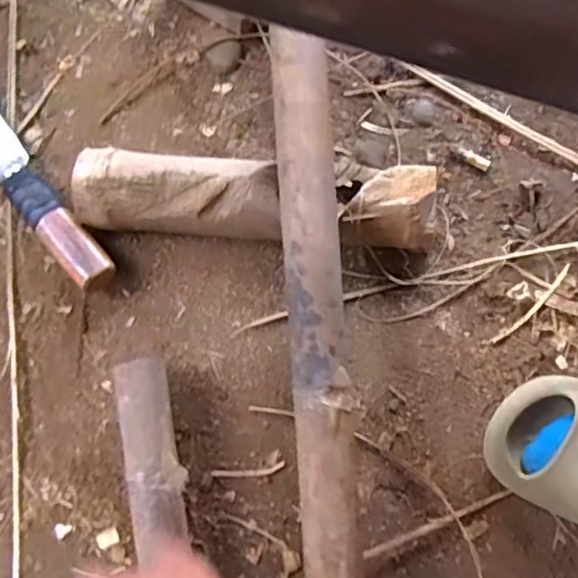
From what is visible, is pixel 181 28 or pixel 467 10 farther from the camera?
pixel 181 28

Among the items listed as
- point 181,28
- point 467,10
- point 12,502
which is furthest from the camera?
point 181,28

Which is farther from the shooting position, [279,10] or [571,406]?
[571,406]

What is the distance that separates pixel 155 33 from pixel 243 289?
0.906 ft

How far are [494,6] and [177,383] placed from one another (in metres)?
0.392

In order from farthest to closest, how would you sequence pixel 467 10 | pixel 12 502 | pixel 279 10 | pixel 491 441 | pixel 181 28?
1. pixel 181 28
2. pixel 12 502
3. pixel 491 441
4. pixel 279 10
5. pixel 467 10

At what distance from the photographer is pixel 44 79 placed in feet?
2.101

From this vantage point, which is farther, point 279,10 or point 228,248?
point 228,248

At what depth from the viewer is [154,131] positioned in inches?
24.19

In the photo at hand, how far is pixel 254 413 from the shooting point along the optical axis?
54.8 cm

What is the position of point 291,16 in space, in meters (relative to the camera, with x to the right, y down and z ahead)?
(0.002, -0.180, 0.415)

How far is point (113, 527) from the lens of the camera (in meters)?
0.536

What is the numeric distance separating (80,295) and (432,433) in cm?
34.8

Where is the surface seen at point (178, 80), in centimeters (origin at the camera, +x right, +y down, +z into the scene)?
(-10.6, -20.2, 62.0)

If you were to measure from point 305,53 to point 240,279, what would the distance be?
20.4 cm

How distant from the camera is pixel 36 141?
63.3 cm

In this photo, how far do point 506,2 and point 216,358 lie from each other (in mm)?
367

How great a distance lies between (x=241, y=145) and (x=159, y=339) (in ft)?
0.656

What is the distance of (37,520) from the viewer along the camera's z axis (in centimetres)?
54.6

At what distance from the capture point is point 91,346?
1.907ft

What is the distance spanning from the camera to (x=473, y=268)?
558 mm

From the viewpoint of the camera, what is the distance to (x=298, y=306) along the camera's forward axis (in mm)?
480

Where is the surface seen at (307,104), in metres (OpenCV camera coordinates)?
(0.016, -0.147, 0.498)
